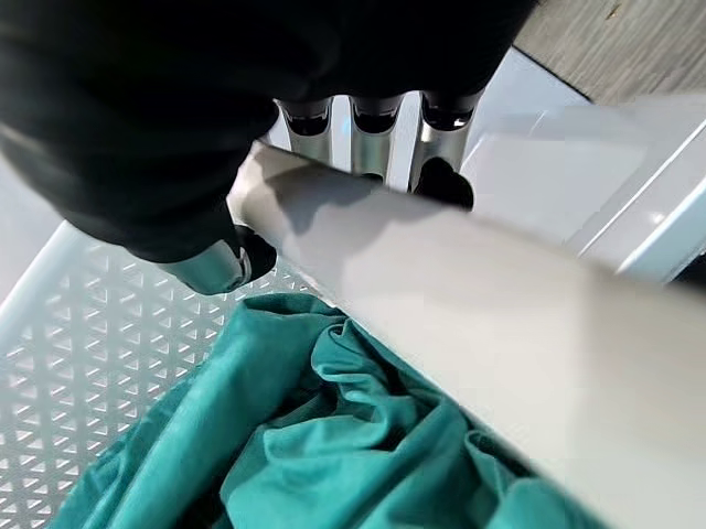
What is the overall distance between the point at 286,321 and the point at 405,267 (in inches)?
2.58

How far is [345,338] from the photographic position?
131mm

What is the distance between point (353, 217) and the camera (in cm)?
8.9

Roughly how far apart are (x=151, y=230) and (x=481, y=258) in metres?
0.067

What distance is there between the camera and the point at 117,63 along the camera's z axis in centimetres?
4.3

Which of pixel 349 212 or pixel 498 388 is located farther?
pixel 349 212

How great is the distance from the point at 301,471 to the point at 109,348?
0.120 m

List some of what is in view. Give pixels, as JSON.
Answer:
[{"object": "teal cloth", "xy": [330, 441]}]

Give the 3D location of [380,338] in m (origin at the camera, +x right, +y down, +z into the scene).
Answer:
(0.011, 0.015, 0.086)

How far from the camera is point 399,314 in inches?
3.05

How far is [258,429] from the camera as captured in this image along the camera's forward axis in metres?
0.119

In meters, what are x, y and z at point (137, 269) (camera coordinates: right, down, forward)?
(-0.094, -0.005, 0.166)

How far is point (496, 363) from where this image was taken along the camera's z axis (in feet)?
0.214

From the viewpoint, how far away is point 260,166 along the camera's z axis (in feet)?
0.376

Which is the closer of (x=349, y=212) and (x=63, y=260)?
(x=349, y=212)

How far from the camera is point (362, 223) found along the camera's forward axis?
0.087 metres

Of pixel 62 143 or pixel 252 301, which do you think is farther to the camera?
pixel 252 301

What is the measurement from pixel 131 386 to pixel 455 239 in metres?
0.175
